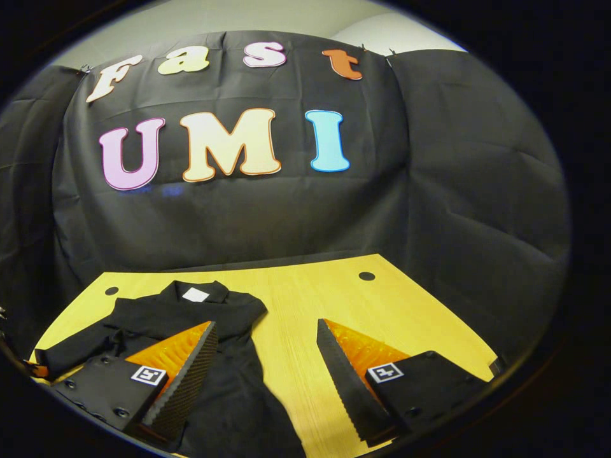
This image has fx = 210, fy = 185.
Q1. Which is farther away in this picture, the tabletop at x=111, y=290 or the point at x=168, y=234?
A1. The point at x=168, y=234, by depth.

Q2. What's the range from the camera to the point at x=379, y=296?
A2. Estimated at 498 mm.

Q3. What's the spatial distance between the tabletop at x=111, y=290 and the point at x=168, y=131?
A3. Somewhere around 649 mm.

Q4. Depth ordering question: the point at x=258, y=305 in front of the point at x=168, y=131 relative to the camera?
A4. yes

